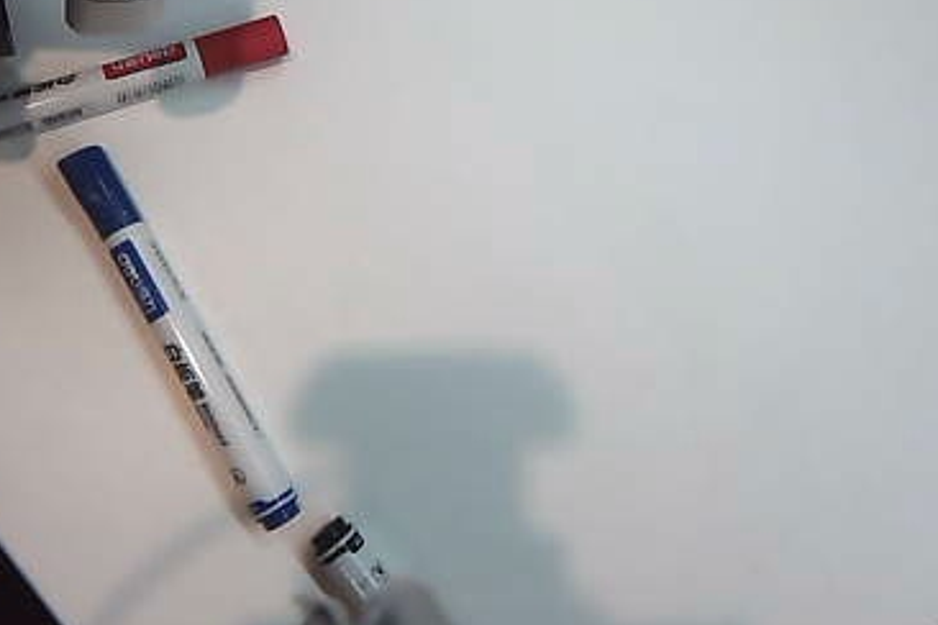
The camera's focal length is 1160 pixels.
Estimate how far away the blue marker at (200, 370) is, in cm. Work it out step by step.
True size: about 14.2 cm
Edges: (77, 152), (284, 520)
Apparent size = sqrt((284 - 77)^2 + (520 - 152)^2) = 422 px
Depth = focal length * true size / apparent size = 1160 * 14.2 / 422 = 39.0 cm
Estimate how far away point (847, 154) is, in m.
0.465
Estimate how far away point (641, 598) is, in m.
0.416
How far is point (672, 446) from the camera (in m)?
0.429
